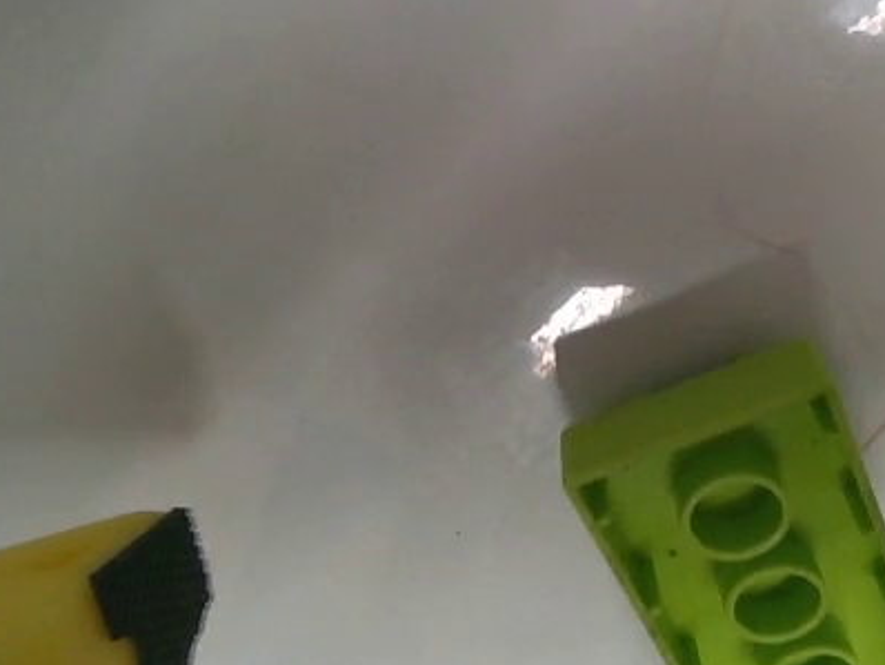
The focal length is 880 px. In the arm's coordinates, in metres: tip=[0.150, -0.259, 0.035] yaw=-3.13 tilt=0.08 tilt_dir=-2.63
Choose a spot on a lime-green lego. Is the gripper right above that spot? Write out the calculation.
Lime-green lego: at (766, 574)
Where the gripper would land: (588, 522)
Offset right in the image ≈ 0.021 m
Offset up in the image ≈ -0.009 m
Image right, in the arm's axes = (cos(yaw), sin(yaw)) = (cos(-3.13), sin(-3.13)) = (-1.000, -0.012)
Image up, in the arm's axes = (-sin(yaw), cos(yaw)) = (0.012, -1.000)
Move = offset right × image right + offset up × image up = 0.021 × (-1.000, -0.012) + (-0.009) × (0.012, -1.000) = (-0.021, 0.009) m
Goal = tip + move = (0.150, -0.259) + (-0.021, 0.009) = (0.129, -0.250) m
Length of the move = √((-0.021)² + 0.009²) = 0.023 m
Lined up (within 0.02 m)? 0.023 ≥ 0.02, so no
